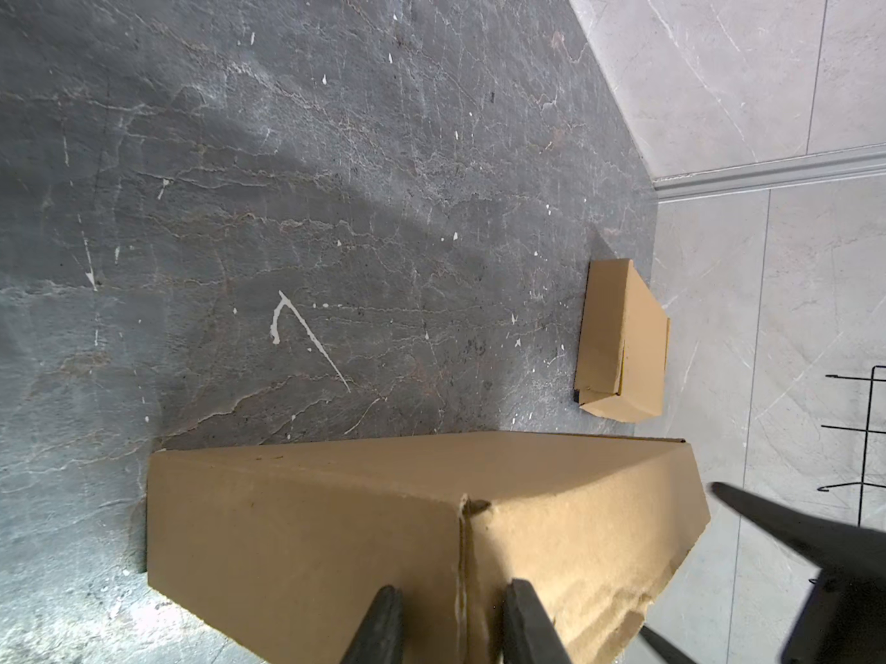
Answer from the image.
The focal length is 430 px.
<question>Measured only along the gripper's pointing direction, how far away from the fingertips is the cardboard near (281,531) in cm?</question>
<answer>2.7 centimetres</answer>
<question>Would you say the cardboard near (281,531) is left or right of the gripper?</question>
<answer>Left</answer>
